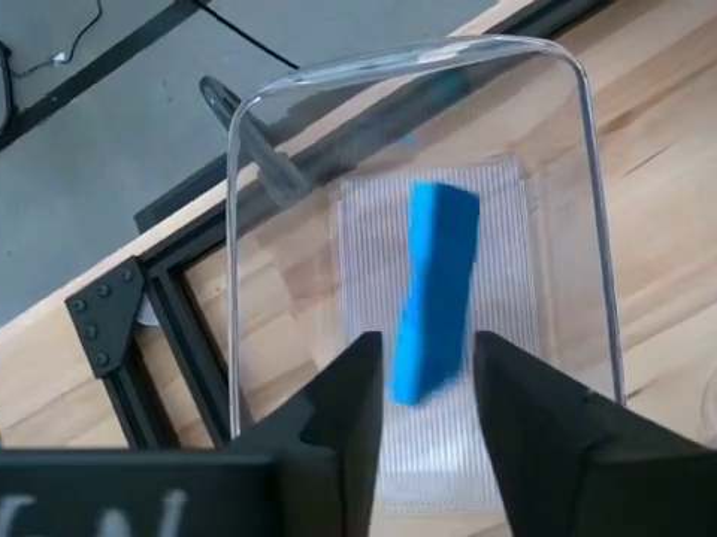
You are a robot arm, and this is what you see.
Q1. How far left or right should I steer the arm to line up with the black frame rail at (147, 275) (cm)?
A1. Left 16.9 cm.

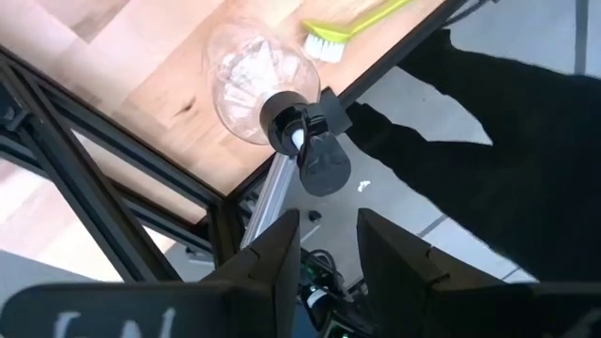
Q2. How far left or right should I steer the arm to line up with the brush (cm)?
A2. Right 1.5 cm.

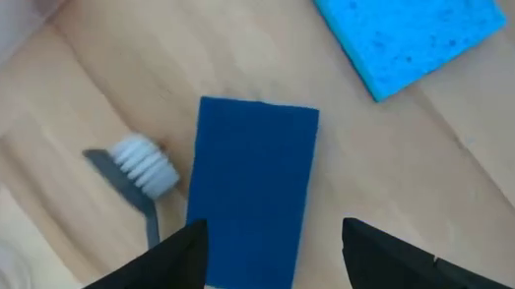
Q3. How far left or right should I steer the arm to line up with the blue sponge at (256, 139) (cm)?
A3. Left 0.6 cm.

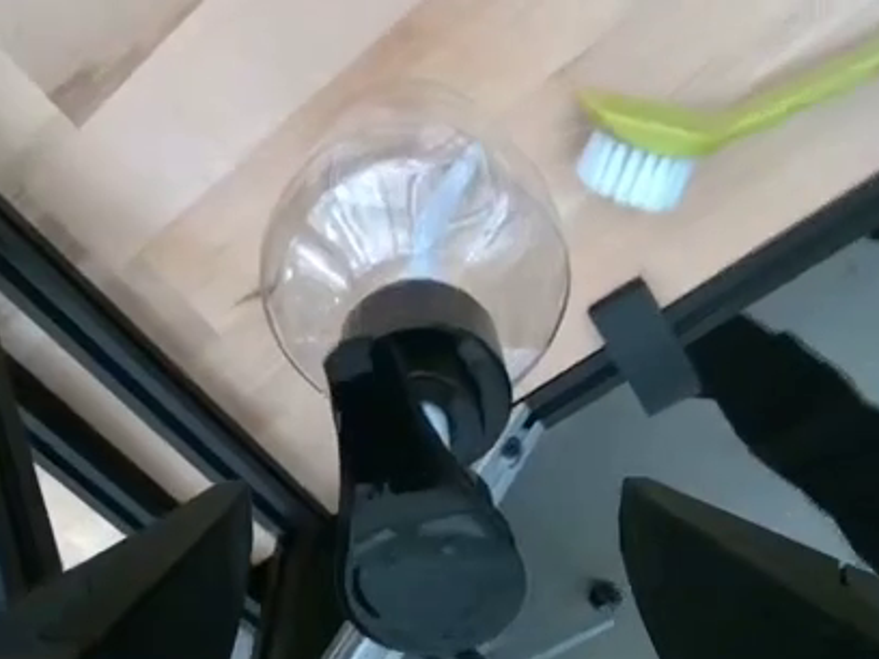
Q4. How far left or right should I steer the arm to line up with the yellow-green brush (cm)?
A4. Right 7.7 cm.

